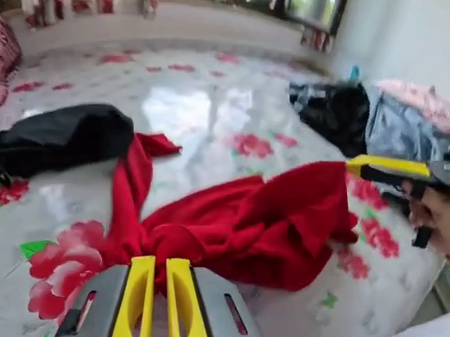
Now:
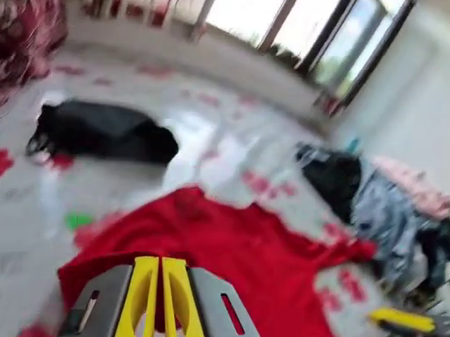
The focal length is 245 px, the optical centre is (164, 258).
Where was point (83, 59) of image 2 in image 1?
[41, 70]
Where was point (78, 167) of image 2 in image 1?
[35, 188]
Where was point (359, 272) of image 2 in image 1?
[388, 218]
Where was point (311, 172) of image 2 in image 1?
[309, 115]
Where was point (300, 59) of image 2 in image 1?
[272, 0]
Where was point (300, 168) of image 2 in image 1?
[296, 114]
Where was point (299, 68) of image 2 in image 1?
[274, 9]
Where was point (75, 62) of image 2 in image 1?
[33, 76]
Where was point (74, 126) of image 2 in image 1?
[21, 147]
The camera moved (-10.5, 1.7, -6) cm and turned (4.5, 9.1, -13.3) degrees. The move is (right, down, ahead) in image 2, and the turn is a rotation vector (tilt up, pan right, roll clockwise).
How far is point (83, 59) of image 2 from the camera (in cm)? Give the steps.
Same point in image 1: (41, 70)
Lens distortion: too large to triangulate
Estimated depth ~ 93.6 cm
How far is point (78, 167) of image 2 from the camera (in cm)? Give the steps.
Same point in image 1: (35, 188)
Lens distortion: too large to triangulate
Estimated depth ~ 44.1 cm
